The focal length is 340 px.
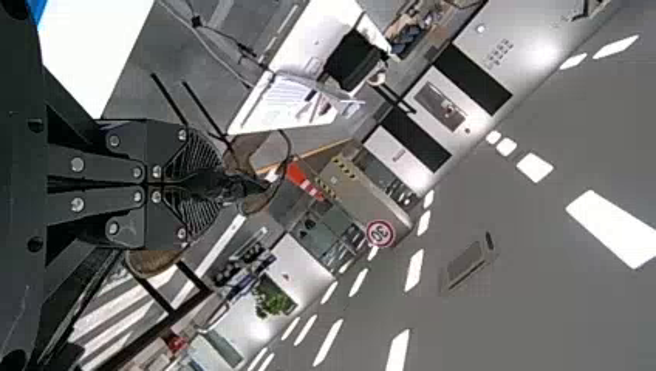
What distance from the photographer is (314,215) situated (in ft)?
31.995

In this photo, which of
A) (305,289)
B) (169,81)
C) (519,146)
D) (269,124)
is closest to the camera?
(269,124)

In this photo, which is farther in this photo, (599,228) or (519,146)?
(519,146)

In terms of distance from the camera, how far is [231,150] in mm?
1912

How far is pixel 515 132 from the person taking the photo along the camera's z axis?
6.601 meters

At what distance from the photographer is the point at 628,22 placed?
5.970 meters

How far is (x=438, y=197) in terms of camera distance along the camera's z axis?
25.519 feet

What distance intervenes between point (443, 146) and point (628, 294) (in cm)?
690.6

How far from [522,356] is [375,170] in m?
6.913

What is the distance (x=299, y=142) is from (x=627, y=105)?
4068mm

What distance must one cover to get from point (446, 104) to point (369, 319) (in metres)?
5.613

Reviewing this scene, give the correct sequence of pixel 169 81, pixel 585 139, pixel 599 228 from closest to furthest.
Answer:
pixel 169 81 < pixel 599 228 < pixel 585 139

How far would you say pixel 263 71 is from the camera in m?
1.047

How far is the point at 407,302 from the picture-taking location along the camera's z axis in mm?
4596

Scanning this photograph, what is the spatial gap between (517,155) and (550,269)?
3.309m

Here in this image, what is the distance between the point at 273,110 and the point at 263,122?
0.065 meters

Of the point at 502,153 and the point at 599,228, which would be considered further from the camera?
the point at 502,153

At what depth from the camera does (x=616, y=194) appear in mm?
2701

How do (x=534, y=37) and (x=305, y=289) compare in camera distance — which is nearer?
(x=534, y=37)

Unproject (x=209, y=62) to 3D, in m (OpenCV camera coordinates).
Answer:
(-0.718, -0.733, 2.011)

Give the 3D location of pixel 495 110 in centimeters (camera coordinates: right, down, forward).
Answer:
(408.3, -179.8, 814.5)

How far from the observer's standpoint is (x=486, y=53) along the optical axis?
790.7cm

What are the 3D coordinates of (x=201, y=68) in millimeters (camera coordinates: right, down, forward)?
(-759, -691, 1996)
